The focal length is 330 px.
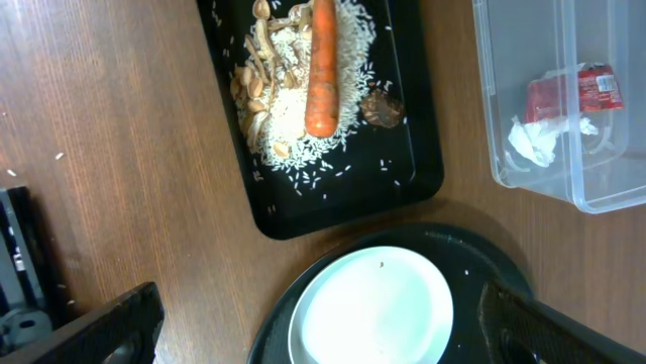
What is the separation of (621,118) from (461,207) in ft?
0.75

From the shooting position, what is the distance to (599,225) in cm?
42.8

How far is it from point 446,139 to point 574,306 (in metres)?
0.31

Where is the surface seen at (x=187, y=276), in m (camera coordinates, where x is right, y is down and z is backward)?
(-0.133, 0.090, -0.316)

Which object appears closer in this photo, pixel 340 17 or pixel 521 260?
pixel 340 17

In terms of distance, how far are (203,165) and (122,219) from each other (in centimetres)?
8.7

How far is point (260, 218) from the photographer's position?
12.49 inches

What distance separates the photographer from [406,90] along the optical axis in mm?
332

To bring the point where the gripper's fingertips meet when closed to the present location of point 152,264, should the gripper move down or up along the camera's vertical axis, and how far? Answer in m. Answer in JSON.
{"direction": "down", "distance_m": 0.043}

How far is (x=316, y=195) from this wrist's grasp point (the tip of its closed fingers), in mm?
238

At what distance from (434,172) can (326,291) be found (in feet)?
0.55

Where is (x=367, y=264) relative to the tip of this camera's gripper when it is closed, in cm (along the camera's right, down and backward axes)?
(4.8, 5.4, -25.9)

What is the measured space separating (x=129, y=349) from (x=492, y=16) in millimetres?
399

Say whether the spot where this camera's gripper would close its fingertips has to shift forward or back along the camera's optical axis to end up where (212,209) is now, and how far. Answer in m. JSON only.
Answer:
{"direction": "forward", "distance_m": 0.216}

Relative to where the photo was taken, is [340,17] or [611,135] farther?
[611,135]

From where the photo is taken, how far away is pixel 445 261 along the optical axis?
14.82 inches

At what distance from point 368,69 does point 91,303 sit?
0.34 meters

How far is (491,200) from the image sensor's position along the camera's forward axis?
384 millimetres

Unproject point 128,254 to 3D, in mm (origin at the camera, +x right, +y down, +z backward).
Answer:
(-181, 66, -300)

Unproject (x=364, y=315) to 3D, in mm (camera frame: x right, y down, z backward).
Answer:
(45, 147, -363)

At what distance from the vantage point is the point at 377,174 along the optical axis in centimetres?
34.3

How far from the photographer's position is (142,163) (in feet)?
0.96

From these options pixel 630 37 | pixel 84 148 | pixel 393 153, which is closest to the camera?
pixel 84 148

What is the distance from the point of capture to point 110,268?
299 mm

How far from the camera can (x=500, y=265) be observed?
39.1 cm

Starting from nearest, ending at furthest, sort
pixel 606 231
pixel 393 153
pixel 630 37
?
pixel 393 153 < pixel 630 37 < pixel 606 231

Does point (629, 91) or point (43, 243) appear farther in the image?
point (629, 91)
